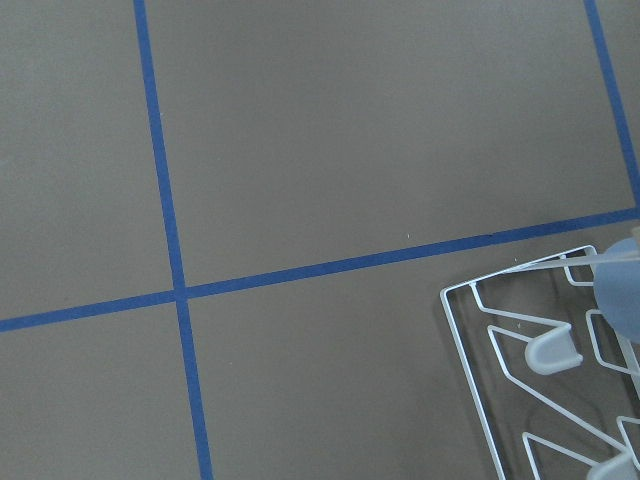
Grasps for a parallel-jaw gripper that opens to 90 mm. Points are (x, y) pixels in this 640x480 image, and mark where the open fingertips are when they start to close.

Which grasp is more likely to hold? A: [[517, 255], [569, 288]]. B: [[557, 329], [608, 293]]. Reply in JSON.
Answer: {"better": "A", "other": "misses"}

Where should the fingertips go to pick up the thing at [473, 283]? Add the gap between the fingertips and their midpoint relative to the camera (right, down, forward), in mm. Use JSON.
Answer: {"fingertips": [[514, 248], [549, 299]], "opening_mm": 44, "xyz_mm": [154, 23, 337]}

